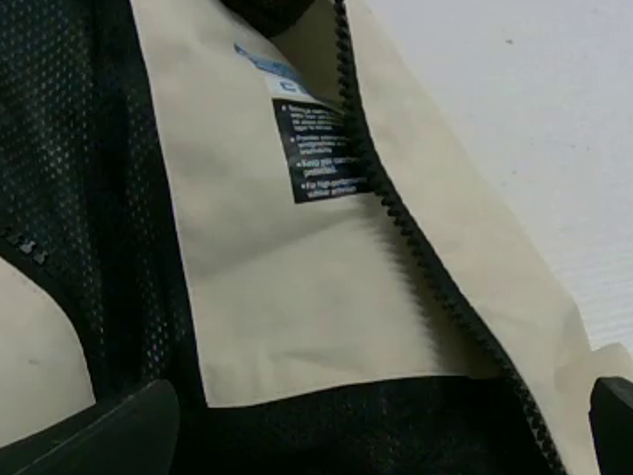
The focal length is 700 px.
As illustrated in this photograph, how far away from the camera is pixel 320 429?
0.618 ft

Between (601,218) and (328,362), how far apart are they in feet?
0.474

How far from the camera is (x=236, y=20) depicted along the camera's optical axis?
240 millimetres

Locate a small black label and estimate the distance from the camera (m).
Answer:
(305, 149), 0.208 m

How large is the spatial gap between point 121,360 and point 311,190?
7.6 centimetres

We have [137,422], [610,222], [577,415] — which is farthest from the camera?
[610,222]

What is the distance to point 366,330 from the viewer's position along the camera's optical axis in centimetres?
20.2

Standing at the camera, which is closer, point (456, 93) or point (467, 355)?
point (467, 355)

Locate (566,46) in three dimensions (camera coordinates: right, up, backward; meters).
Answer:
(0.127, 0.098, -0.353)

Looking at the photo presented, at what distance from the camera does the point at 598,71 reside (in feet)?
1.109

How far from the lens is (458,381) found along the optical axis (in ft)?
0.634

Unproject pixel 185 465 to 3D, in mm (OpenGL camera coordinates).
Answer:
(-37, -64, -196)

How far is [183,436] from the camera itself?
0.196 m

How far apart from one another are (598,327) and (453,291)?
0.274 ft

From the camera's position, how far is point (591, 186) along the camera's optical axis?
29.0 cm

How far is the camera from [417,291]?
20.2 centimetres

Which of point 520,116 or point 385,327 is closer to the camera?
point 385,327
